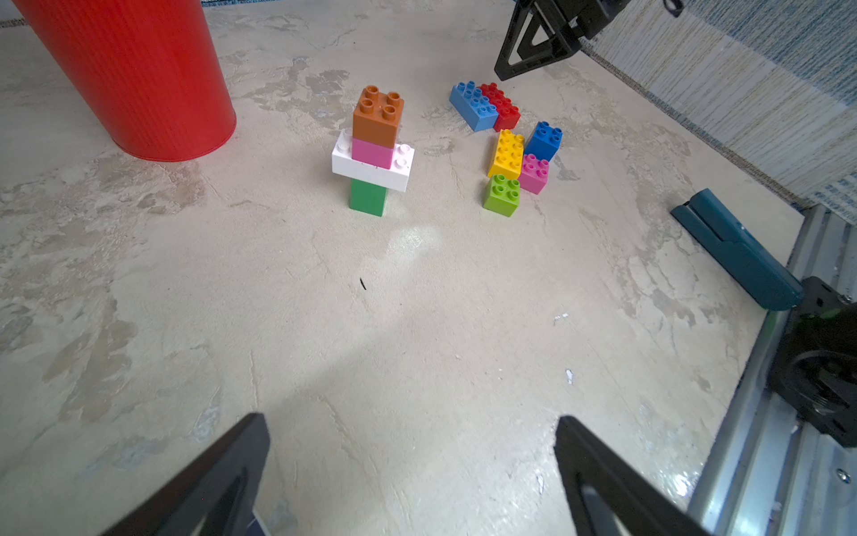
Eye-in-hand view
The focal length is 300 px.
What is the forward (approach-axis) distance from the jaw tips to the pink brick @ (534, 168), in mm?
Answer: 288 millimetres
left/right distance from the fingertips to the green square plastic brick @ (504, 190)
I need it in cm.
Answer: Right 9.3 centimetres
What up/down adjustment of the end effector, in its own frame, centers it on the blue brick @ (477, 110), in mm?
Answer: Up 75 millimetres
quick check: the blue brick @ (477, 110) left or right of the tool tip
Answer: Right
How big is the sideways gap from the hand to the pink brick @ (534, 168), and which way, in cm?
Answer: Right 13.4 centimetres
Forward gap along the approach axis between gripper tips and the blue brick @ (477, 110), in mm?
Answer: 353 millimetres
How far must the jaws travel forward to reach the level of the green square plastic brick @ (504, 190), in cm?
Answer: 25.2 centimetres
